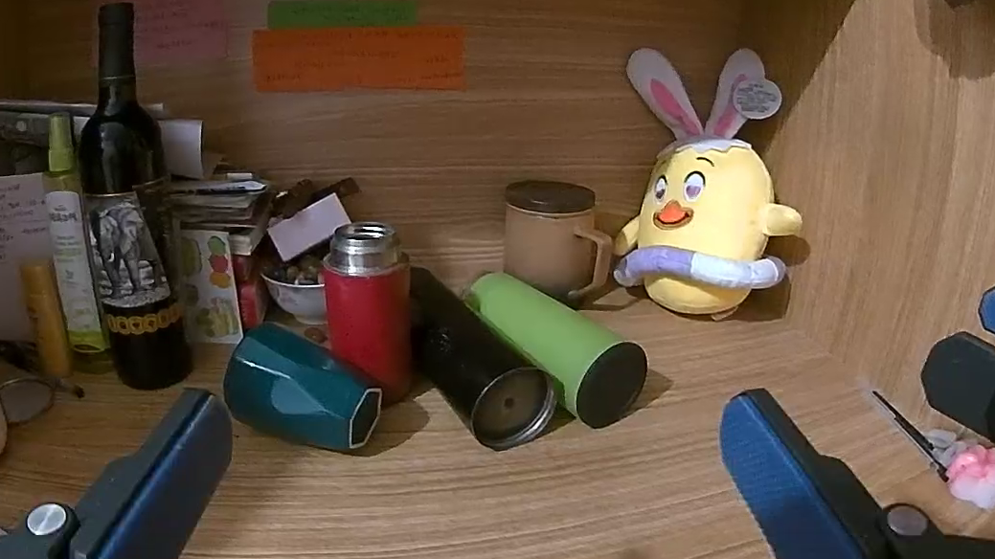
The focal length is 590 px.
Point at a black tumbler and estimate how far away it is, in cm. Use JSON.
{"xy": [479, 371], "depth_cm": 37.3}
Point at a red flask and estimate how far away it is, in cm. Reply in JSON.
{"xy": [368, 304], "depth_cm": 39.4}
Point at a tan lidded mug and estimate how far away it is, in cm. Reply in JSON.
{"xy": [552, 239], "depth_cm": 55.3}
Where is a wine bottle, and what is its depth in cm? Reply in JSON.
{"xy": [126, 221], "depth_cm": 36.9}
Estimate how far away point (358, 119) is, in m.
0.578
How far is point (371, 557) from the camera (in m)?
0.278
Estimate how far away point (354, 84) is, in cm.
56.8
